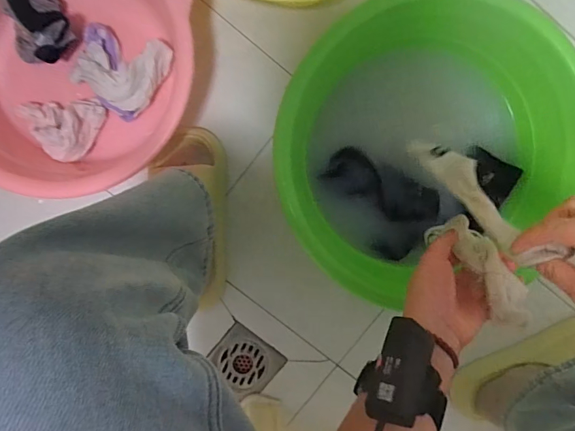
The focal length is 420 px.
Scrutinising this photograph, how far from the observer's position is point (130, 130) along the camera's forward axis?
0.64 metres

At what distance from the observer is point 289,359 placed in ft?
2.15

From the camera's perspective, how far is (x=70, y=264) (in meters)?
0.22

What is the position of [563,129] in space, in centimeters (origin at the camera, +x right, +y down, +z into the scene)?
(34.1, -10.6, 51.8)

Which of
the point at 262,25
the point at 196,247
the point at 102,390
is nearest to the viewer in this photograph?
the point at 102,390

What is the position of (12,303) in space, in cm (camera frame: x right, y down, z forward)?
(-11.1, 3.6, 16.9)

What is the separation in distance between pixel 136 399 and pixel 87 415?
2.2 cm

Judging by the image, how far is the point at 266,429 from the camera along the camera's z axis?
61.2 centimetres

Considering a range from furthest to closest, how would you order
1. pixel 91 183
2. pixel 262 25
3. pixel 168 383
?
pixel 262 25 > pixel 91 183 > pixel 168 383

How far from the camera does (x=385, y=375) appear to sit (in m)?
0.29

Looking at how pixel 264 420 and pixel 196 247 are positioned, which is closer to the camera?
pixel 196 247

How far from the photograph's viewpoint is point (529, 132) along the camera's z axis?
0.56m

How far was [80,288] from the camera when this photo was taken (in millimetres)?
197

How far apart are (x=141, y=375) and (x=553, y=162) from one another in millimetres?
550

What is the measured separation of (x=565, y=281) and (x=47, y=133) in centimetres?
61.6

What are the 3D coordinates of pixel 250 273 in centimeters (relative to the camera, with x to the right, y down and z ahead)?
(-5.7, 8.9, 64.6)

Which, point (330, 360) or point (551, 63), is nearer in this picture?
point (551, 63)

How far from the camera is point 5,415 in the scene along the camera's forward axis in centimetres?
15.1

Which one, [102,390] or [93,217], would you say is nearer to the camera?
[102,390]

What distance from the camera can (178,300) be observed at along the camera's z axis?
11.84 inches

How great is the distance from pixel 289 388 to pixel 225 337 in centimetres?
13.0

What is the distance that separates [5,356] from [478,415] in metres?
0.67

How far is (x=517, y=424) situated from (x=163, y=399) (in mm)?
536
